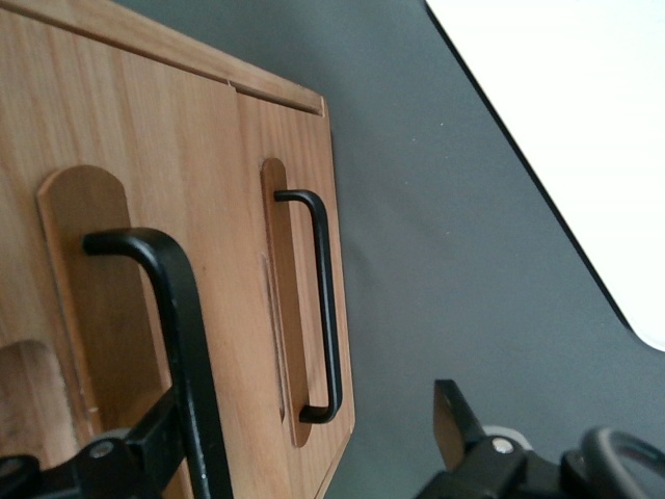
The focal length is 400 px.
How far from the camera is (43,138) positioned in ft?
0.409

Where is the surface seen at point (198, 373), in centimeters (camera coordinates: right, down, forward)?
(-4.5, 4.0, 13.0)

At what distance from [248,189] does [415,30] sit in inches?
8.32

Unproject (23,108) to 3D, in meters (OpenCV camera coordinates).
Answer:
(-0.095, -0.043, 0.119)

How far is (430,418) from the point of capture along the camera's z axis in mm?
409

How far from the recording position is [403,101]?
35.0 cm

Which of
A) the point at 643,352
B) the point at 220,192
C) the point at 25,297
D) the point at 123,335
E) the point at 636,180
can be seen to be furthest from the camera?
the point at 643,352

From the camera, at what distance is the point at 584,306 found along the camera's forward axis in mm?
338

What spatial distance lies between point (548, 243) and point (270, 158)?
0.241 m

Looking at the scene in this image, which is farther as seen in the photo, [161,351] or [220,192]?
[220,192]

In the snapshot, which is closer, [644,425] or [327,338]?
[327,338]

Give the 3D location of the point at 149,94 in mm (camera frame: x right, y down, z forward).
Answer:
(-79, -65, 166)

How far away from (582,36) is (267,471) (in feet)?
1.242

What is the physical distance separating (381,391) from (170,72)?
0.354 m

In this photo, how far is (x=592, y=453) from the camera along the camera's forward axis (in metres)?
0.089

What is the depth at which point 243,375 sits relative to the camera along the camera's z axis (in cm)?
22.9

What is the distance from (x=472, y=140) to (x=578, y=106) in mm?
81

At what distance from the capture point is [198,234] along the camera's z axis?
19.5cm

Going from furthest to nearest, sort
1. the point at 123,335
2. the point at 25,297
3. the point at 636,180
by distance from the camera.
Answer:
the point at 636,180 → the point at 123,335 → the point at 25,297

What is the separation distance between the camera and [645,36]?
0.933 feet

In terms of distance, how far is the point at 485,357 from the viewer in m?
0.376

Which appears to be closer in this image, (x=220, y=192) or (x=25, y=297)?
(x=25, y=297)

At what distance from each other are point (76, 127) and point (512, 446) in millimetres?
163
